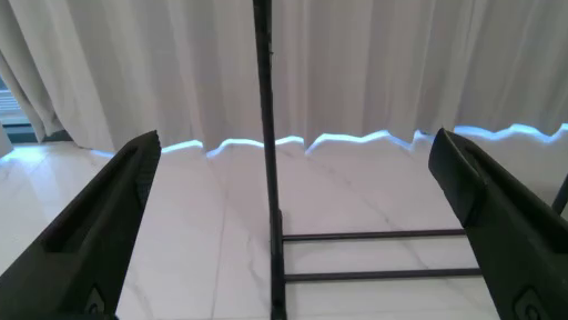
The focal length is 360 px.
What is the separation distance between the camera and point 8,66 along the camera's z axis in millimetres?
1315

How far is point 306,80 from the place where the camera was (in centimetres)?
138.9

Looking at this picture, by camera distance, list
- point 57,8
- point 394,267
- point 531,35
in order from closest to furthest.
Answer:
point 394,267
point 57,8
point 531,35

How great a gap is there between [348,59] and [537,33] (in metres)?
0.696

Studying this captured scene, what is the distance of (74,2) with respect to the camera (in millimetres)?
1198

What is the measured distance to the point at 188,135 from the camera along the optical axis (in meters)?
1.537

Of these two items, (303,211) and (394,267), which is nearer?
(394,267)

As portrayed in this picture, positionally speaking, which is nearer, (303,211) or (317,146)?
(303,211)

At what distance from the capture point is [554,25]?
1356 mm

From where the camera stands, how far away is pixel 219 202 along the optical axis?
1.271 m

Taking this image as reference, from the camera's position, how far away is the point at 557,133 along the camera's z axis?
1582mm

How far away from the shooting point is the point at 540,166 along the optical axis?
4.638 feet

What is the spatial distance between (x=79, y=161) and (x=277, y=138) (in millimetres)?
841

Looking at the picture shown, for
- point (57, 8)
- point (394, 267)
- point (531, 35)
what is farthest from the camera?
point (531, 35)

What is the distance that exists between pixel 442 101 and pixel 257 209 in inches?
34.19

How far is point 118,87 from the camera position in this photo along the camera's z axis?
4.597 feet

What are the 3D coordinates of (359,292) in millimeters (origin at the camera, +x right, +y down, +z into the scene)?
(199, 347, 960)

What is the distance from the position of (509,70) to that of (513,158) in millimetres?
344

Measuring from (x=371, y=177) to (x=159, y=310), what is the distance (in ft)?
2.796

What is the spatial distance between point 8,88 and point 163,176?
71.3 cm

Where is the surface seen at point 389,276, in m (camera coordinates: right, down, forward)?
(0.286, 0.314, 0.995)

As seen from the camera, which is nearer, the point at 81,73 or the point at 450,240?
the point at 450,240

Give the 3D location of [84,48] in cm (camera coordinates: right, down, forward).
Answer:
(-73.0, -41.0, 127.3)
